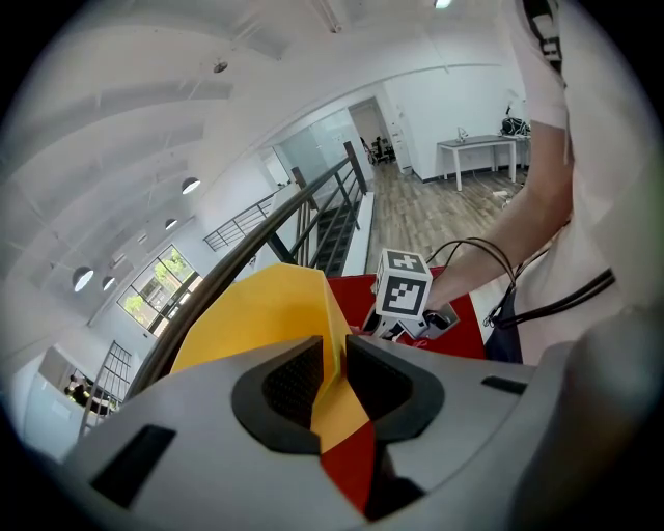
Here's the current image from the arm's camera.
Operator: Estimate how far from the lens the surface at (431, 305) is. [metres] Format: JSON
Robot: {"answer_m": 0.223}
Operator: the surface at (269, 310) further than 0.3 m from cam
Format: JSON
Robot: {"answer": false}
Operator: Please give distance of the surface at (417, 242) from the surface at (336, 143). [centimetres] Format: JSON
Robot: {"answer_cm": 353.3}
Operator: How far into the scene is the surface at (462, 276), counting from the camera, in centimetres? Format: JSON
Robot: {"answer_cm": 20.1}
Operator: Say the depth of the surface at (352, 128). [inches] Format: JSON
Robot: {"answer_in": 128.5}
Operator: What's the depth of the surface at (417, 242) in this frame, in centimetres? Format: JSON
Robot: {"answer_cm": 158.4}
